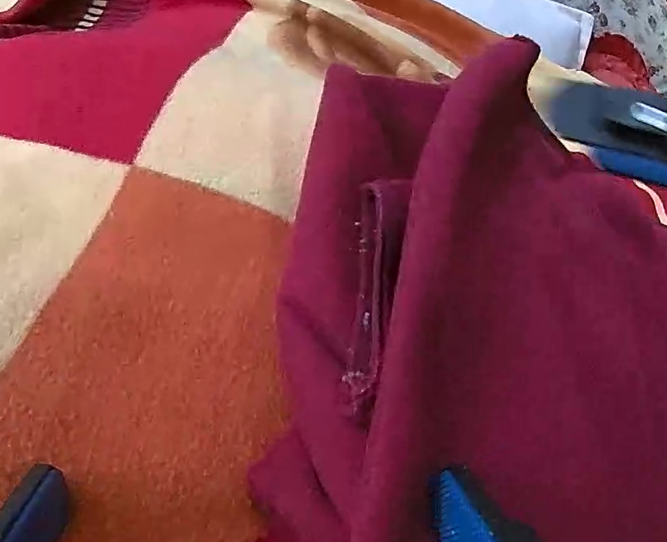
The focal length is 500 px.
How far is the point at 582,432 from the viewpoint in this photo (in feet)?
0.429

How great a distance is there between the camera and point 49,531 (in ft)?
0.272

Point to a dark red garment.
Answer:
[560, 354]

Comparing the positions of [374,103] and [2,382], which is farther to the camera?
[374,103]

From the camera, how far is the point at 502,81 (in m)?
0.164

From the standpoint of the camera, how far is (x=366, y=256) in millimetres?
135

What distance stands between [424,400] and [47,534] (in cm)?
9.3

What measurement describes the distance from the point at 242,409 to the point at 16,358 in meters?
0.066

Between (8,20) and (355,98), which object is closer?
(355,98)

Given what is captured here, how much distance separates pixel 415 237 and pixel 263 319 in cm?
5.5

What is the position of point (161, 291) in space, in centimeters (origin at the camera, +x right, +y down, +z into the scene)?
(-5.2, 0.6, 14.5)

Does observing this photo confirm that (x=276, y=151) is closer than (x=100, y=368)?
No

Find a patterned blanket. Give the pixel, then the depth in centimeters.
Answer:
(12, 274), 12.9 centimeters

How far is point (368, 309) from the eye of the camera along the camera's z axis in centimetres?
12.9

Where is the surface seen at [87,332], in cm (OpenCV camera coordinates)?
(-6.9, 1.6, 12.8)

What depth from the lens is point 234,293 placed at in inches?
6.07

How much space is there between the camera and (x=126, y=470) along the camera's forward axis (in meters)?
0.109

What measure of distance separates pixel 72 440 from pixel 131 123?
12.6 centimetres

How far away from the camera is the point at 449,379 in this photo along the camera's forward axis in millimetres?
125
